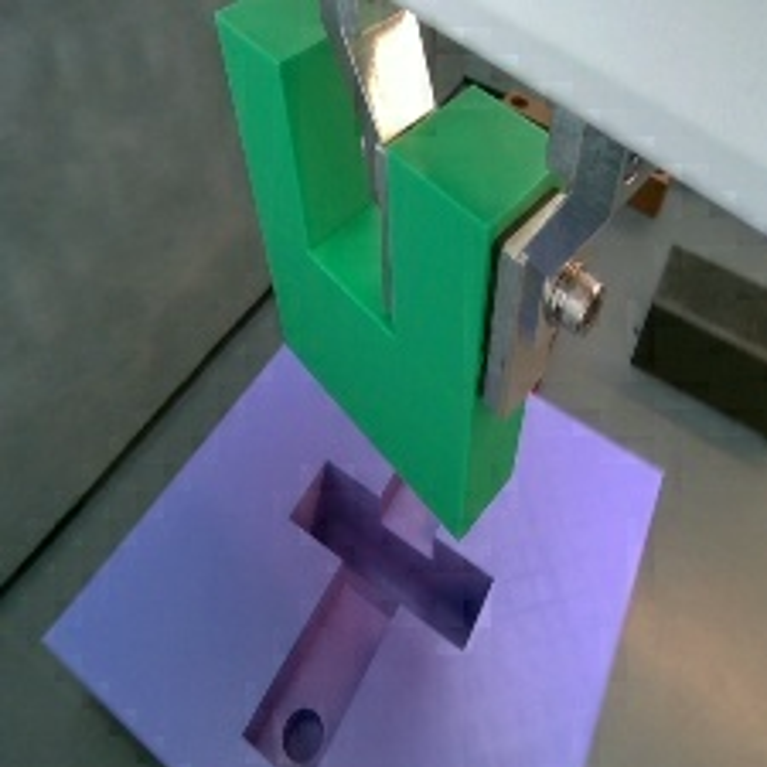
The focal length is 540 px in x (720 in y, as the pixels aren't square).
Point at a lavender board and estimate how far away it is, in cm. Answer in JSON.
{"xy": [434, 751], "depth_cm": 22.8}
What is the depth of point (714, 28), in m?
0.06
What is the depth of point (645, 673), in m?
0.30
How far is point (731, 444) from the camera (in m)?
0.39
